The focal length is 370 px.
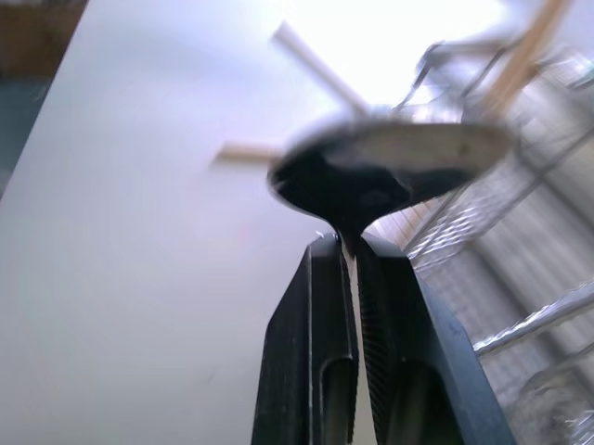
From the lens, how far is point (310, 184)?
86 mm

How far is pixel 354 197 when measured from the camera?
88 mm

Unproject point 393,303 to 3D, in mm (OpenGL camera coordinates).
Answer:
(19, -15, -68)

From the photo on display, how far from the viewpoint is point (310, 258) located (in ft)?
0.270

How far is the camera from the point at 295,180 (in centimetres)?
8.6

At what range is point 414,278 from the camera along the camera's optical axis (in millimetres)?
74

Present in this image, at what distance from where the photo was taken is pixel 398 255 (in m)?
0.081

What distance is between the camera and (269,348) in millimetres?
65

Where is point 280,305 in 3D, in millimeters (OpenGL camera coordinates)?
(-2, -17, -74)

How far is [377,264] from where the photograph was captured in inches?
3.06

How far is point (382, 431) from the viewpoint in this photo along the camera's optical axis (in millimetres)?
70
